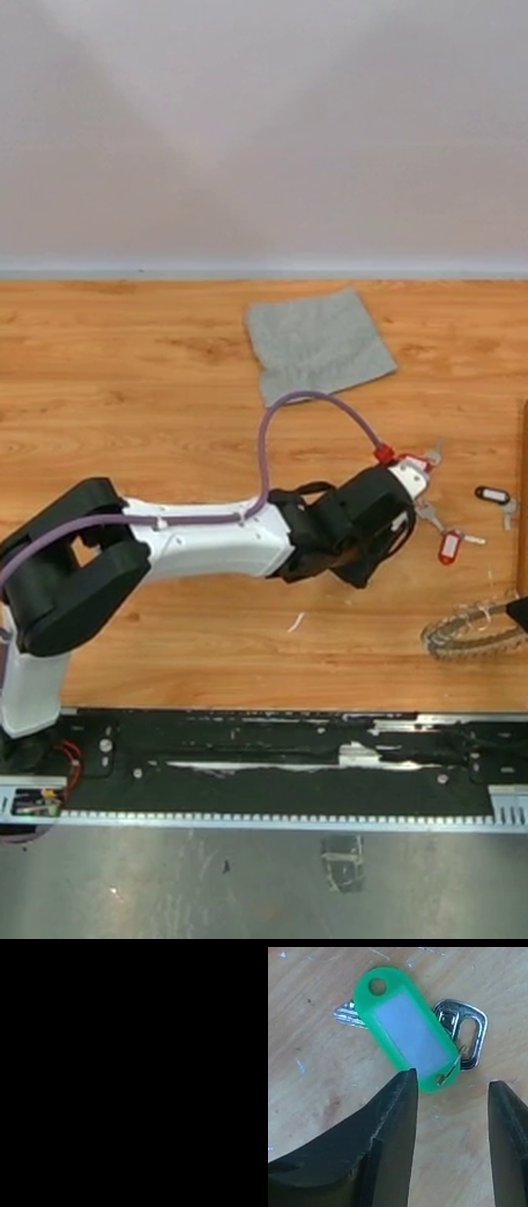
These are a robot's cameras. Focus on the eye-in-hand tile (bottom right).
the green-tagged key at (411, 1034) camera distance (millimeters)	156
the surface at (508, 1081) observed depth (millimeters)	165
the surface at (332, 961)-the surface at (363, 1116) closer to camera	surface at (363, 1116)
the surface at (526, 952) range from camera (millimeters)	149
closer: the surface at (494, 1093) or the surface at (277, 1073)	surface at (494, 1093)
distance between the surface at (363, 1116) and the green-tagged key at (411, 1034) (millimeters)	57
depth of the surface at (302, 1175) (millimeters)	42
3D dist the surface at (526, 952) to the surface at (302, 1175) (millimeters)	130
